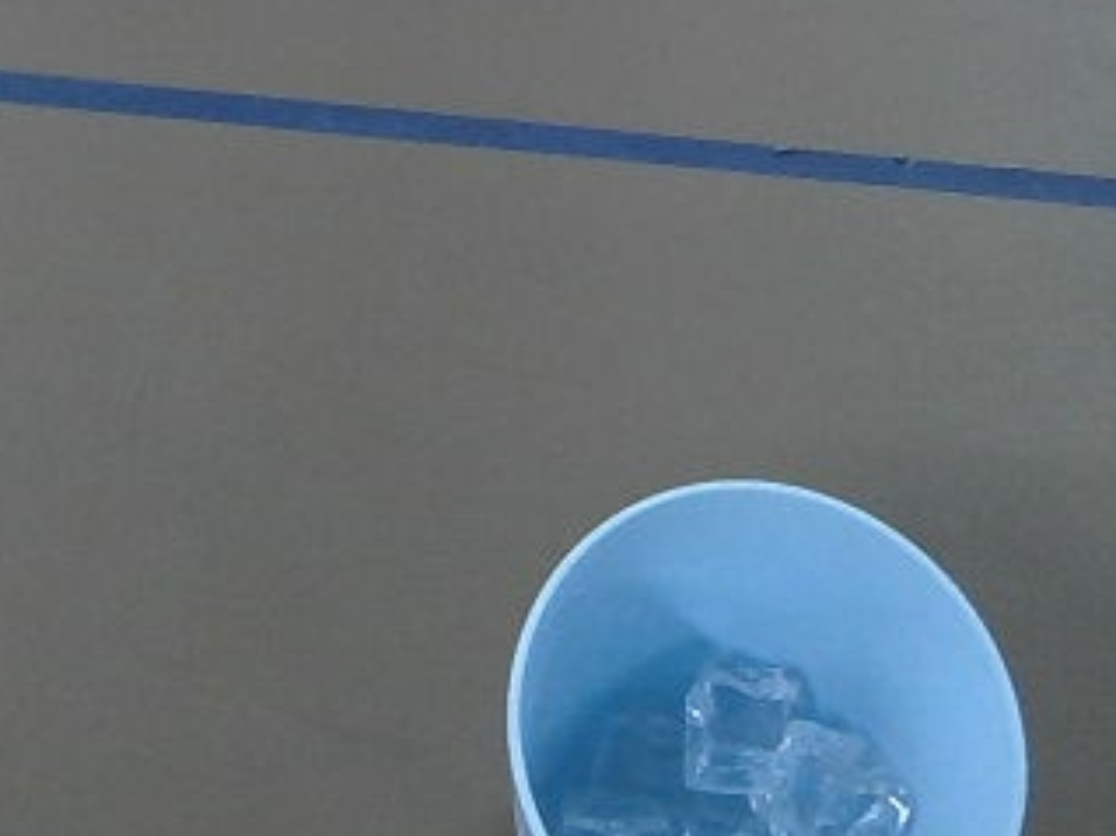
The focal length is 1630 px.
I need the width of the ice at <746, 701>. roughly 0.017 meters
Need depth of the ice at <746, 701> from the camera. roughly 0.290 meters
